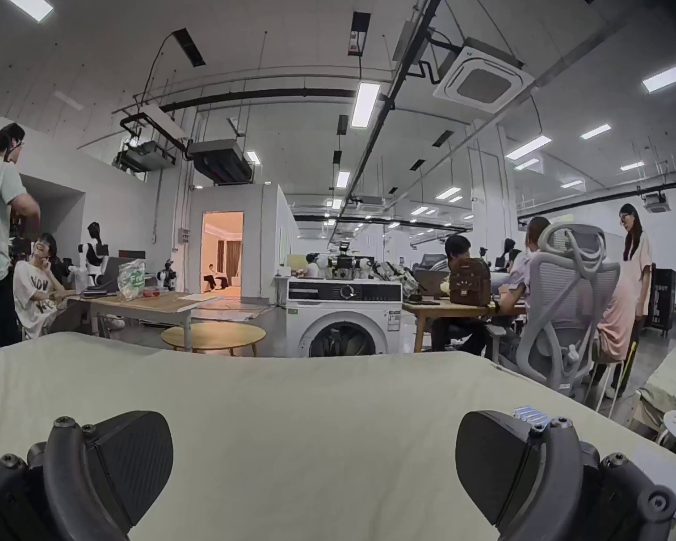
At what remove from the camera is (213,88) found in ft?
13.462

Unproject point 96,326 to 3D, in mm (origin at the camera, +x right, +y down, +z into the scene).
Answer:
(-1543, 329, 1096)

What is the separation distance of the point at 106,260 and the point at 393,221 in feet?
24.023

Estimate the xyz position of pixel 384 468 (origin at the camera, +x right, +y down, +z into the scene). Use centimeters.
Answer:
(8.5, 32.0, 32.7)

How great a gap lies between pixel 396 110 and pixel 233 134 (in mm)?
4511

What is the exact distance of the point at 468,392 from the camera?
1.985ft

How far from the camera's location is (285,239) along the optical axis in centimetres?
698.8

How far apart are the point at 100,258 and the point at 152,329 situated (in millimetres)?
1299

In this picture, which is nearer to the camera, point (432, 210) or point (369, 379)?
point (369, 379)

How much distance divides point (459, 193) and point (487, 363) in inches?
305.41

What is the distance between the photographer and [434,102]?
5.064m

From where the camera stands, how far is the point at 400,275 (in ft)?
5.061

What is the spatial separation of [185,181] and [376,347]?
6.272 meters

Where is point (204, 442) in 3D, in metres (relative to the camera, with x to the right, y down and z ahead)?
(-0.238, 0.312, 0.346)

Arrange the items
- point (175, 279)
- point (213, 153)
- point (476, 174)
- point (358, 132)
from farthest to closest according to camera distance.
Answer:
1. point (358, 132)
2. point (476, 174)
3. point (213, 153)
4. point (175, 279)

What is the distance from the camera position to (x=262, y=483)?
0.898 ft

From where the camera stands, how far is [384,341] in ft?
4.161

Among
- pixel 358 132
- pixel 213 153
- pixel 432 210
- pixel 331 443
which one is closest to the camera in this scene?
pixel 331 443

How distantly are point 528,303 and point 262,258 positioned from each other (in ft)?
18.734

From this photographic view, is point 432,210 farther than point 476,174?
Yes

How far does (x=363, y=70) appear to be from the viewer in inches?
138.77

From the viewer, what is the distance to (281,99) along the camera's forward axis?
17.009 ft

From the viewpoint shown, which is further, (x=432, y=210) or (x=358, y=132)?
(x=432, y=210)
